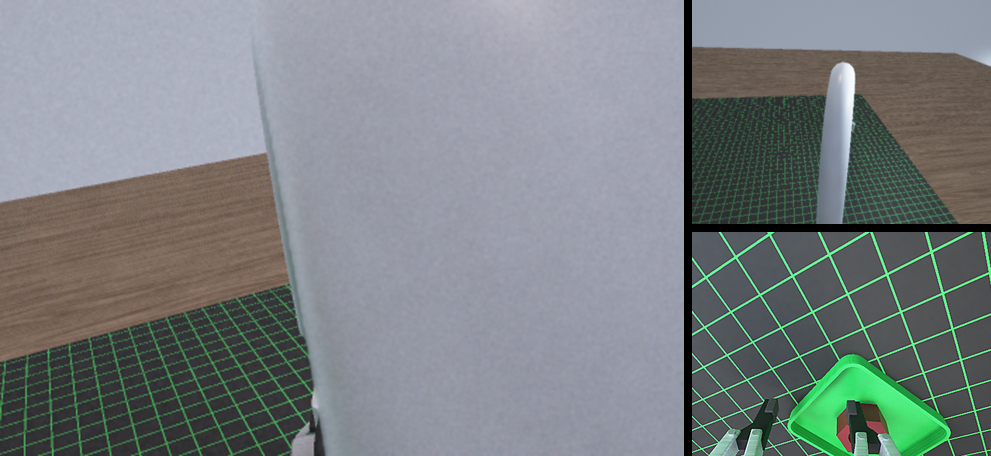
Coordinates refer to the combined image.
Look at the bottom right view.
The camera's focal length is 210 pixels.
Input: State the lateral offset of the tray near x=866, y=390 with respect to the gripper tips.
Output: My estimate is 45 mm to the right.
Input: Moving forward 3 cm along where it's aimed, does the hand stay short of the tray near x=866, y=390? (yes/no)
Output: No
